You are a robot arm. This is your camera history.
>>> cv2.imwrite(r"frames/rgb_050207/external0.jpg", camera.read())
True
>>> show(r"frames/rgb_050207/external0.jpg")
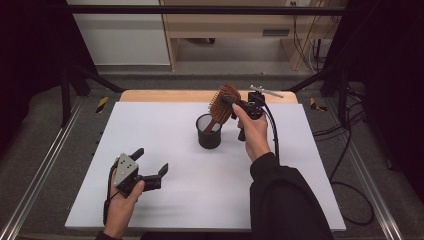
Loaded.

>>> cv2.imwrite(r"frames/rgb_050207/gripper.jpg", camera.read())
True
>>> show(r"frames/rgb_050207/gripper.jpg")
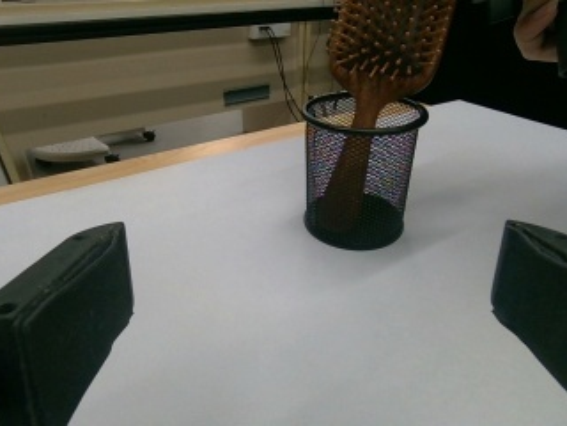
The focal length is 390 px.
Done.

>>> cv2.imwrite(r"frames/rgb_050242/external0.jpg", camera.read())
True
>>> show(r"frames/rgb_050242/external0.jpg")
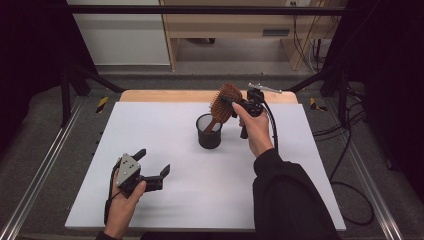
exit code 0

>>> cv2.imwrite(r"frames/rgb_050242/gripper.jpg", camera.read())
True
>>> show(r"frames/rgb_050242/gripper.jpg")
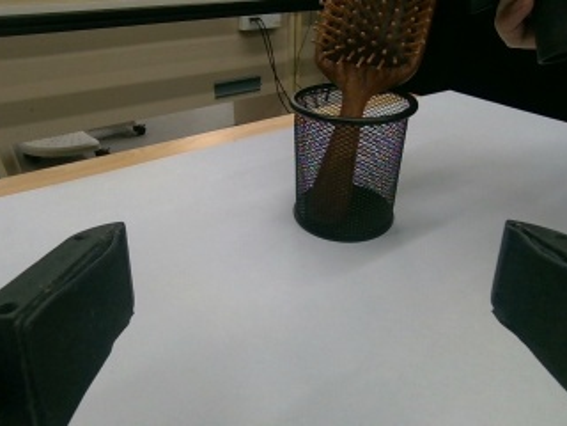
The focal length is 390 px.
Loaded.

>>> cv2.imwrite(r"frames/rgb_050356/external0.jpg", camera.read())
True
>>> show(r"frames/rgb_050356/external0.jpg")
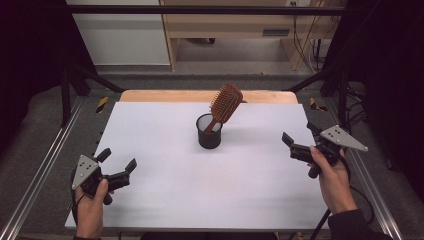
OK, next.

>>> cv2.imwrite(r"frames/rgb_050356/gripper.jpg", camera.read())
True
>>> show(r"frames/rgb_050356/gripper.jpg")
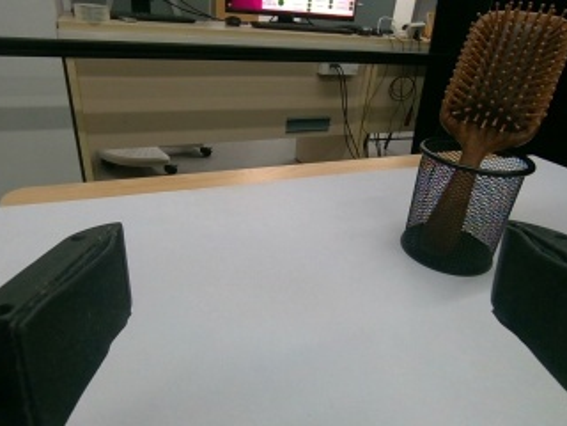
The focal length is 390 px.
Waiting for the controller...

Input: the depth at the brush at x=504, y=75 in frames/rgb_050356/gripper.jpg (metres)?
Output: 0.332
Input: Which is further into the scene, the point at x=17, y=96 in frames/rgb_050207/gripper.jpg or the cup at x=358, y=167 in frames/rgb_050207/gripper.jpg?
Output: point at x=17, y=96 in frames/rgb_050207/gripper.jpg
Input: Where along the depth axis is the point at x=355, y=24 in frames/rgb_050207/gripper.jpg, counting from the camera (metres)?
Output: 0.288
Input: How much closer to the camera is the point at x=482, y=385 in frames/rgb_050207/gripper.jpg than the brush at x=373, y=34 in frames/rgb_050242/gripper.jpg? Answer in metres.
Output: 0.079
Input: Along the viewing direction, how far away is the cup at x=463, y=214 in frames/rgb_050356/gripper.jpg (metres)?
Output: 0.317
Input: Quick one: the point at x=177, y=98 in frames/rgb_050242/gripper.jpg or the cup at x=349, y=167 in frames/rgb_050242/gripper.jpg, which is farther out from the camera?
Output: point at x=177, y=98 in frames/rgb_050242/gripper.jpg
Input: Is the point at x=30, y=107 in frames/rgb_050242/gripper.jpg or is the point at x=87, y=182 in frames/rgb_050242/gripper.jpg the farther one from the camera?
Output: point at x=30, y=107 in frames/rgb_050242/gripper.jpg
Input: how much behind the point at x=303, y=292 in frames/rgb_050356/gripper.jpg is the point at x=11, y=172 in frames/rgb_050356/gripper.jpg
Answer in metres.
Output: 0.908
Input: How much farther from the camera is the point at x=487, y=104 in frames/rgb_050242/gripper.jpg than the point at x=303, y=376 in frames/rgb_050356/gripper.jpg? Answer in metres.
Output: 0.352
